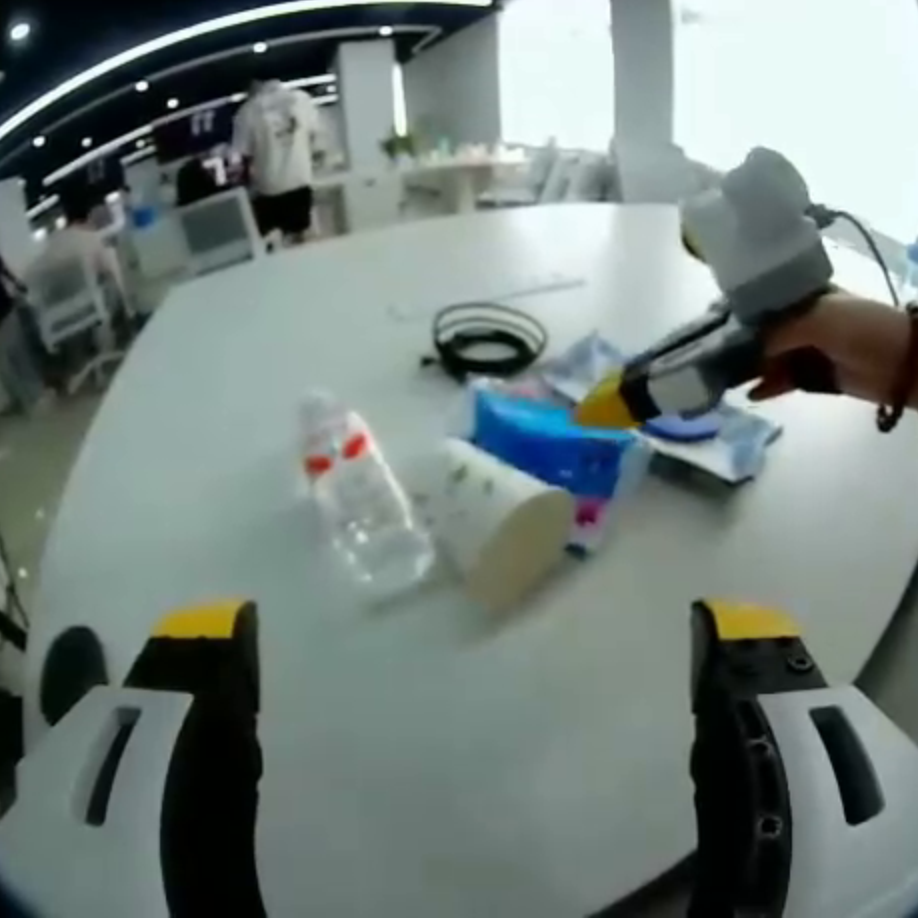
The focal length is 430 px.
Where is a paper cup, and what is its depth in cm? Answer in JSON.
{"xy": [501, 523], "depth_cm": 19.6}
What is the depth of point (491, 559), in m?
0.203
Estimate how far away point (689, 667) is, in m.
0.178
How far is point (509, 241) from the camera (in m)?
0.801
